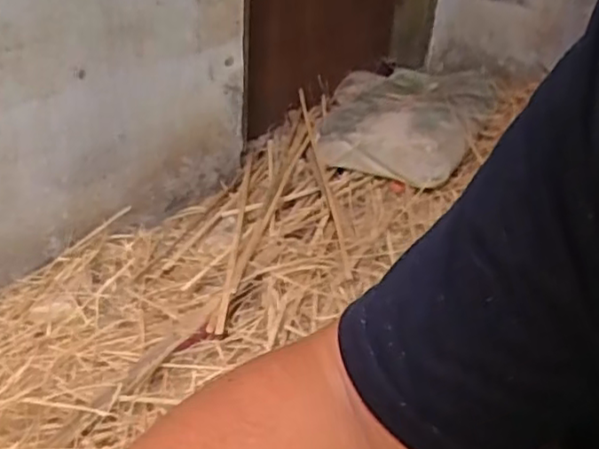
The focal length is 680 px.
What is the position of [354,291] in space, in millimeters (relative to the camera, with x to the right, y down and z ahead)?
(90, 109, 1114)

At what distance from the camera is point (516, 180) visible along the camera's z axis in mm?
273

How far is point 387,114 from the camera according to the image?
1.555 meters

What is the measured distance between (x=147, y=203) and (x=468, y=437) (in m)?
1.030

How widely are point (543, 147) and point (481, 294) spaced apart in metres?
0.062

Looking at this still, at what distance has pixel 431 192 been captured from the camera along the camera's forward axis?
1392 millimetres

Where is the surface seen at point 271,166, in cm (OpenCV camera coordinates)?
(-5.9, -12.4, 145.0)

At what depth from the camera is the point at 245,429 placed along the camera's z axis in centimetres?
29.2

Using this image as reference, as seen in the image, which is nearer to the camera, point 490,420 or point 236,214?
point 490,420

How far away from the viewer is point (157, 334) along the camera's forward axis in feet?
3.442

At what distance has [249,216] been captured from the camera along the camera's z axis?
131.1 cm

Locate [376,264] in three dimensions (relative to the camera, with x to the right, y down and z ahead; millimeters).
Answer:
(135, 71, 1193)

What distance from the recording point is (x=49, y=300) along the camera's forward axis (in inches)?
41.89

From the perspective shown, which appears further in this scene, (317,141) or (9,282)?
(317,141)

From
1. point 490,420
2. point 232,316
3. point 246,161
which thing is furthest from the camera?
point 246,161

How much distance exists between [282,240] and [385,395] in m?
0.903

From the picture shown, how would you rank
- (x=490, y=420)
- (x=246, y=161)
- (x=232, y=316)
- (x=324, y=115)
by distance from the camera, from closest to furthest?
(x=490, y=420)
(x=232, y=316)
(x=246, y=161)
(x=324, y=115)

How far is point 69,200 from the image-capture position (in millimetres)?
1108

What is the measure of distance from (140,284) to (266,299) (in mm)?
217

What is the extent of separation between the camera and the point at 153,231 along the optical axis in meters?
1.261

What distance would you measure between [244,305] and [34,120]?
0.430m

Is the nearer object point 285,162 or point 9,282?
point 9,282

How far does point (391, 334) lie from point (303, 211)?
1.038 meters
